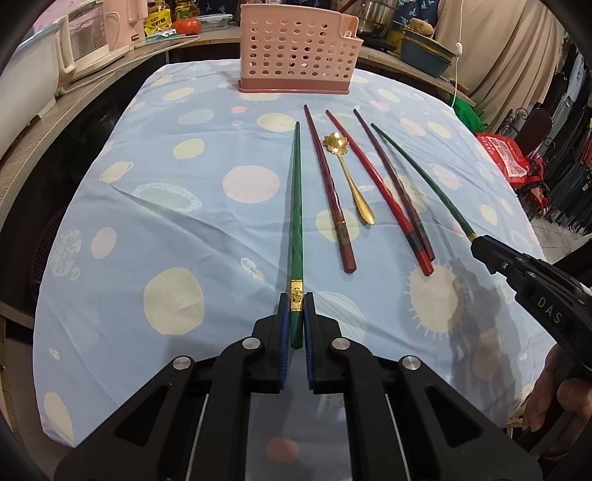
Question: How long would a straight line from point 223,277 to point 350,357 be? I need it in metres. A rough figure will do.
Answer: Estimated: 0.10 metres.

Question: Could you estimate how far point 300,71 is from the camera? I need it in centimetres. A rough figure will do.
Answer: Close to 27 centimetres.

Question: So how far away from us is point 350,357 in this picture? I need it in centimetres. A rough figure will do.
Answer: It's about 7 centimetres away.

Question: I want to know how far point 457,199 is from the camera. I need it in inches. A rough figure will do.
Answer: It's 9 inches away.

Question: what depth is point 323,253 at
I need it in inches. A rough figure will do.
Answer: Roughly 6 inches.

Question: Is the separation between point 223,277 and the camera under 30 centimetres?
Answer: yep

